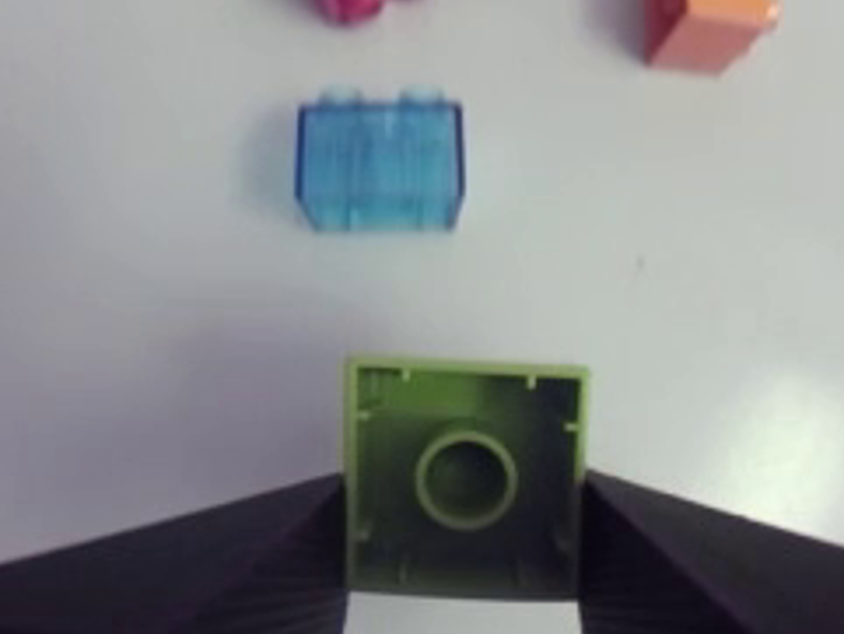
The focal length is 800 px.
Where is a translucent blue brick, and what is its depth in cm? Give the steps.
Pixel: (383, 166)
Endpoints: (295, 164), (464, 164)
Span in pixels = 464 - 295 = 169 px
Real span: about 3.2 cm
Distance from the camera = focal length * real span / span in pixels = 800 * 3.2 / 169 = 15.1 cm
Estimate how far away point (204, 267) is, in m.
0.171
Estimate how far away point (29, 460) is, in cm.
16.2
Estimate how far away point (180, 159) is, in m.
0.174
